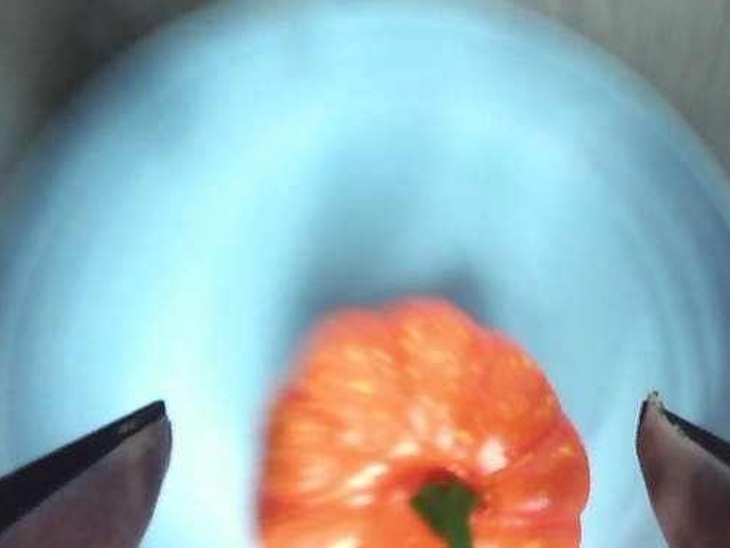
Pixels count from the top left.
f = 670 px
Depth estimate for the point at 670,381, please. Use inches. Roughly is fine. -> 7in
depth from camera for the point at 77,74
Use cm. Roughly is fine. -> 20cm
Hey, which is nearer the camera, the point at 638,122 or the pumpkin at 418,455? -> The pumpkin at 418,455
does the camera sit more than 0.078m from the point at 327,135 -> Yes
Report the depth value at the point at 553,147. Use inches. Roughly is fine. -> 7in
